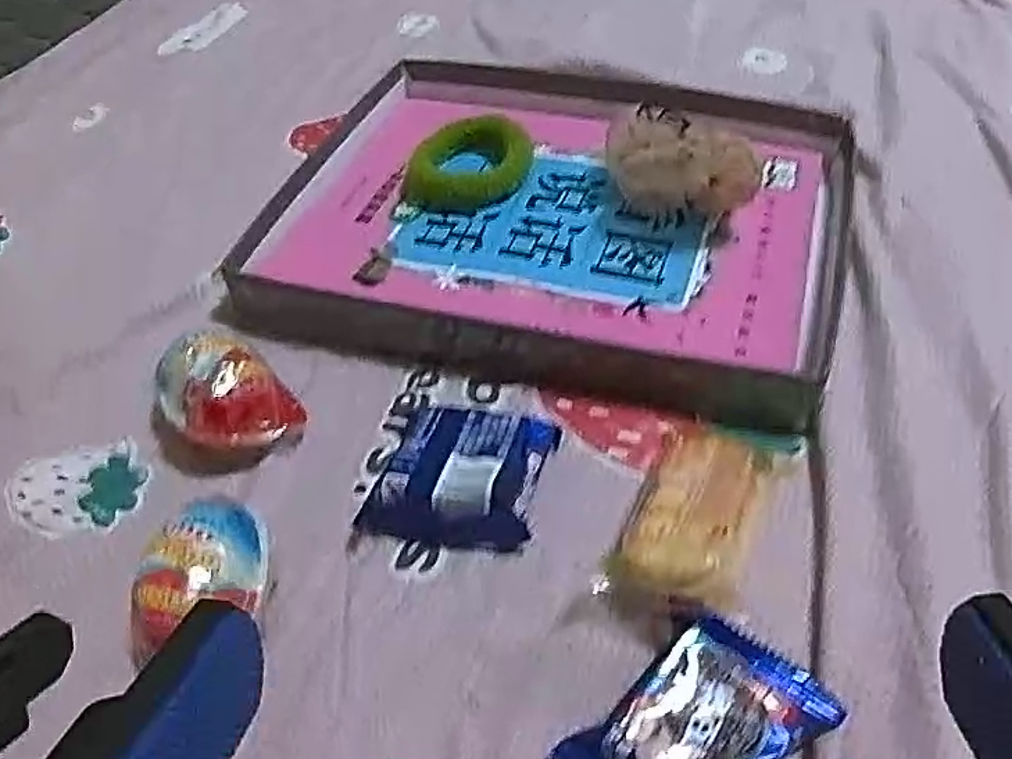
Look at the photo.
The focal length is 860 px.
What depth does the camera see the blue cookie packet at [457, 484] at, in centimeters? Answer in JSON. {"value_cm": 31.3}
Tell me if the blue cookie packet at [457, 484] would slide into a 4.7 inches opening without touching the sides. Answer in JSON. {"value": true}
